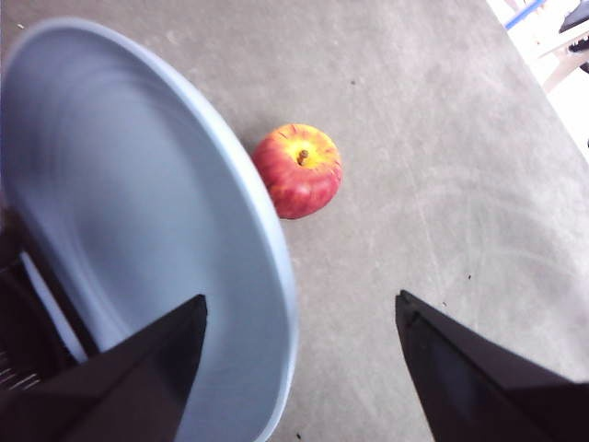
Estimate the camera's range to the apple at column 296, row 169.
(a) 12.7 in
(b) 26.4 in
a
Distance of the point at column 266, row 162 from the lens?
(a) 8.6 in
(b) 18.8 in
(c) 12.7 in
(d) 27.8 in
c
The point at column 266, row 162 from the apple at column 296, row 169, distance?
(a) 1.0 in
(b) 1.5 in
a
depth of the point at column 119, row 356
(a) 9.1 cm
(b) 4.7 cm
a
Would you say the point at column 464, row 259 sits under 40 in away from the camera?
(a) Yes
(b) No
a
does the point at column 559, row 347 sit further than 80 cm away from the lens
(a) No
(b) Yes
a
